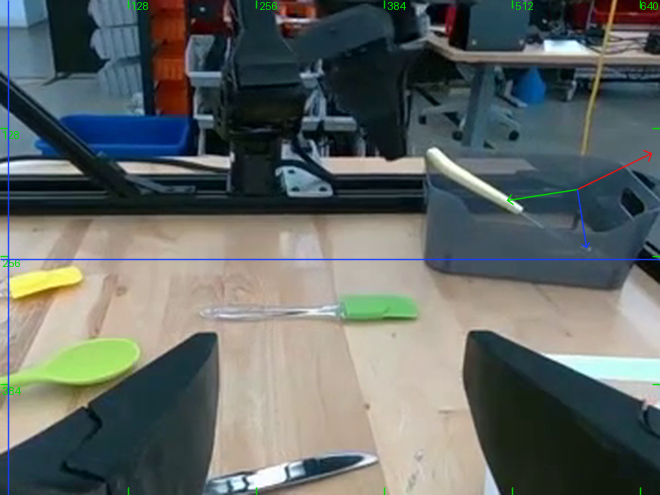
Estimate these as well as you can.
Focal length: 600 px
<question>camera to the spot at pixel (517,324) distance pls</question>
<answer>49.0 cm.</answer>
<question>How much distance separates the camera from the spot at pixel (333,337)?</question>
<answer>45.7 cm.</answer>
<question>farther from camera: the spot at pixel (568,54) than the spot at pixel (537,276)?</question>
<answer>Yes.</answer>
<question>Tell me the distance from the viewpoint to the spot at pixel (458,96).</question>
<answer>405.1 cm.</answer>
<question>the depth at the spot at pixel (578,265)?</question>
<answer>53.2 cm.</answer>
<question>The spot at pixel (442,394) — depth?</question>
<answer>40.8 cm.</answer>
